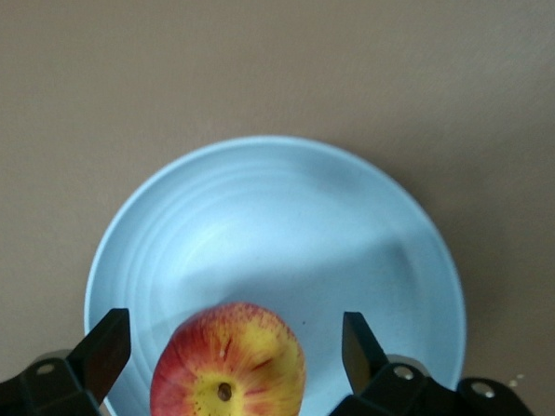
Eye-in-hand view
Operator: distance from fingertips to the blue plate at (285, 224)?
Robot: 0.07 m
